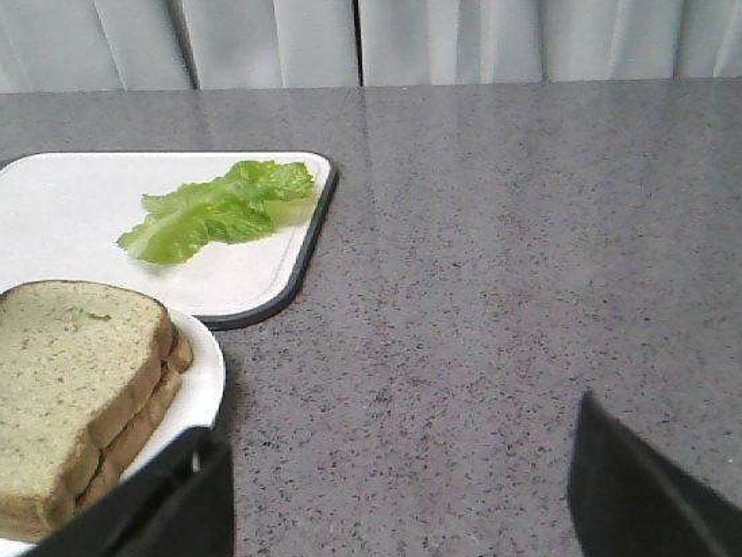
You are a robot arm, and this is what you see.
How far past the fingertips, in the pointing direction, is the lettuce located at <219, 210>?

around 37.9 cm

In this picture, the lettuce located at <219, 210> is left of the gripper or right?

left

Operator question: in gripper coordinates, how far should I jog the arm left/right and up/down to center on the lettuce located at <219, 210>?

left 12.6 cm, then down 4.9 cm

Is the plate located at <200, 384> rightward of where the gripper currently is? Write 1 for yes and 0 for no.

0

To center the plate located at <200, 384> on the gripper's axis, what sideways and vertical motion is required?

left 10.4 cm, then down 10.5 cm

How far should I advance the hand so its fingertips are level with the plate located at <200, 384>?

around 22.0 cm

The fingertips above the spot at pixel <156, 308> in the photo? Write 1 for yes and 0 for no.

0

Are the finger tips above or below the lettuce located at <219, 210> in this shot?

below

